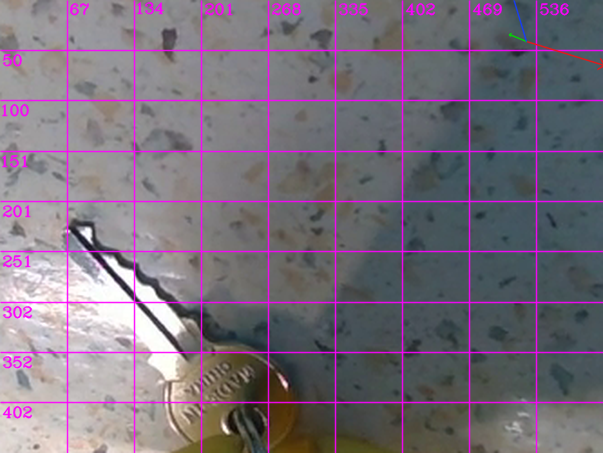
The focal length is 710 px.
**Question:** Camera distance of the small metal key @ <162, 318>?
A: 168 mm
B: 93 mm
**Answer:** B

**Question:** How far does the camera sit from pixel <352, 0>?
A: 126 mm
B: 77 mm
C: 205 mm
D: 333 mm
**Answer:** B

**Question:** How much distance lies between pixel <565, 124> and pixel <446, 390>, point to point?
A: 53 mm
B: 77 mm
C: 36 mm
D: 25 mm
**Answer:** C

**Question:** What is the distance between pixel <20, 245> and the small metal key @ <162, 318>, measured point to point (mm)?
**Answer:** 21 mm

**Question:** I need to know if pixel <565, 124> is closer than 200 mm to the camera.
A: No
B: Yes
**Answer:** B

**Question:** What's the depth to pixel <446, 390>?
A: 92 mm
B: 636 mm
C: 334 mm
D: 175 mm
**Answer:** A

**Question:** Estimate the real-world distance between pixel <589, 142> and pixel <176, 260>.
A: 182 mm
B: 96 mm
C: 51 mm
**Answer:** C

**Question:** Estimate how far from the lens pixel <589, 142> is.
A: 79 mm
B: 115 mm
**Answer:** A

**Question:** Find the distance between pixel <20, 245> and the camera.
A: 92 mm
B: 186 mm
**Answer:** A

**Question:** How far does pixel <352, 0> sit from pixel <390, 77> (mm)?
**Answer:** 9 mm

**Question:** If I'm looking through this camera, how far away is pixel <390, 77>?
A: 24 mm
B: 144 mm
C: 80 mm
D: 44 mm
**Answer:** C

